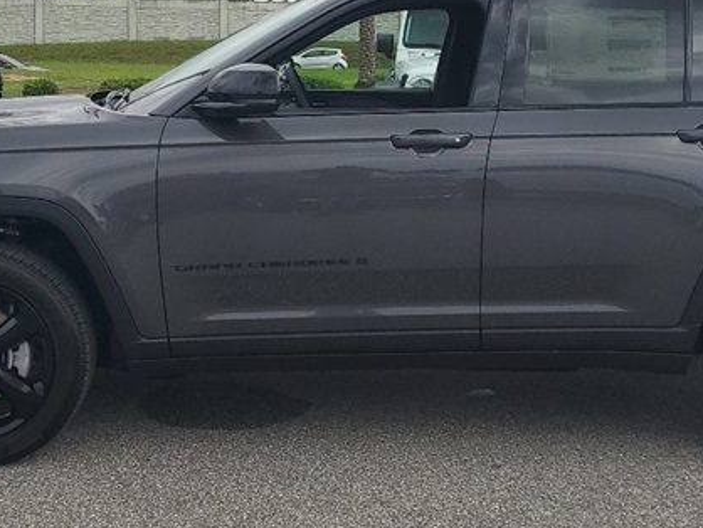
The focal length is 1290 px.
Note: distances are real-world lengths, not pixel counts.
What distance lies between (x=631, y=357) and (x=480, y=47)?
121 centimetres

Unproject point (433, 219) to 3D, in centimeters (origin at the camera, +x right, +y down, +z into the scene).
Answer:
(28, -15, 438)

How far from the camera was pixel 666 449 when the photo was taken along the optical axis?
15.6ft

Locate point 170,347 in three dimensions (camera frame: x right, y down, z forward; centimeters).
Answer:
(-62, 28, 449)

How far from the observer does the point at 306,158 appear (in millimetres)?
4361

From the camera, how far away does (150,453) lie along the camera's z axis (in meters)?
4.71

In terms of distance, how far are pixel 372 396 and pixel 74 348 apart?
1.45m

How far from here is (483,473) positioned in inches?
178

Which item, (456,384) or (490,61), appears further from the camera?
(456,384)

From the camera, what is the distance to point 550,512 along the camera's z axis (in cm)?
417

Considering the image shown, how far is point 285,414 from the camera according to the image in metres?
5.16

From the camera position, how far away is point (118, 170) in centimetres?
438

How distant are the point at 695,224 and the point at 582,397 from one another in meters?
1.24

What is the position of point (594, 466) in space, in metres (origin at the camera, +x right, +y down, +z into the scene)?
(0.85, 0.70, 4.58)

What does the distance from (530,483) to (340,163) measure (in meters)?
1.25

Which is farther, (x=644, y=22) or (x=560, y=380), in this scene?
(x=560, y=380)

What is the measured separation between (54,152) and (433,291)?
1377 mm

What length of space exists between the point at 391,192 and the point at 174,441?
127 centimetres

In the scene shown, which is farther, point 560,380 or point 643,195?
point 560,380

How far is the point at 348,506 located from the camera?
13.8ft

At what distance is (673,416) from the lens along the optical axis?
5162 millimetres
